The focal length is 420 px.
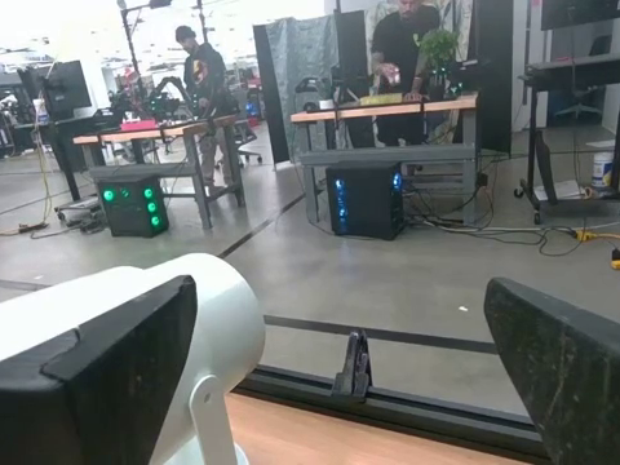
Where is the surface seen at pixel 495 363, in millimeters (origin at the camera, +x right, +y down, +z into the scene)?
(699, 494, 1567)

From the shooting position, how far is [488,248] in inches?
97.11

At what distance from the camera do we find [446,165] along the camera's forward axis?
9.803 ft

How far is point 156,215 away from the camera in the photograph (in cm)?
328.8

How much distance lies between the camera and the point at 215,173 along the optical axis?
3.663 metres

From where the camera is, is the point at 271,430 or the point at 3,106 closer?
the point at 271,430

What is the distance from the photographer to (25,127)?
4340 mm

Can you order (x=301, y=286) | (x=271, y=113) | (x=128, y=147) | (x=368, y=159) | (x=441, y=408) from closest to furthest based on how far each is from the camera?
(x=441, y=408) → (x=301, y=286) → (x=368, y=159) → (x=128, y=147) → (x=271, y=113)

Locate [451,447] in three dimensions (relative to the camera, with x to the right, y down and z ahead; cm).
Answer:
(9.5, 14.4, 27.8)

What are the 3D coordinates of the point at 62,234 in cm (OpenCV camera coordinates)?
(-209.3, 1.6, 351.7)

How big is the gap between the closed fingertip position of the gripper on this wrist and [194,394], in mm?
119

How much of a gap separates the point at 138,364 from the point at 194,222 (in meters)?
3.484

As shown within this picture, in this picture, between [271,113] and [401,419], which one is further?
[271,113]

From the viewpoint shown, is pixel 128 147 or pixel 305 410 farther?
pixel 128 147

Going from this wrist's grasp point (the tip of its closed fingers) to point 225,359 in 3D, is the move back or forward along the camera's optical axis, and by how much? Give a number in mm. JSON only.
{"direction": "forward", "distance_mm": 108}

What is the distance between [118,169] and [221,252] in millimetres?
1320

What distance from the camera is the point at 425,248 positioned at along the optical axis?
2560 mm

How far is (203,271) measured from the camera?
0.239 m

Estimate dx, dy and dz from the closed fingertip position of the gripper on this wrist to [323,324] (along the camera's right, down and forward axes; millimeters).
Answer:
(52, 407, 1820)

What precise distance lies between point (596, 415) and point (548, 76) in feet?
9.510

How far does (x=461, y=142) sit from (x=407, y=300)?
123.5 cm

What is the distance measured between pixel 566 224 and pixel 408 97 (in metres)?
1.302

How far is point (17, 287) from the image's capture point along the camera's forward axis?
259.9 centimetres

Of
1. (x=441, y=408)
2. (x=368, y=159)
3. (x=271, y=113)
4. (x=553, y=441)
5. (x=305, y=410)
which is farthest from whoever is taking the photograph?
(x=271, y=113)

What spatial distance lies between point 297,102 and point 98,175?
5.985 ft

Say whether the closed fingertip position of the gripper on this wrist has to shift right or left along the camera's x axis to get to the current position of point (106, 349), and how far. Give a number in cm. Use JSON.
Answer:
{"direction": "left", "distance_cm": 4.2}

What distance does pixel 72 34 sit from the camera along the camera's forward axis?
3974 millimetres
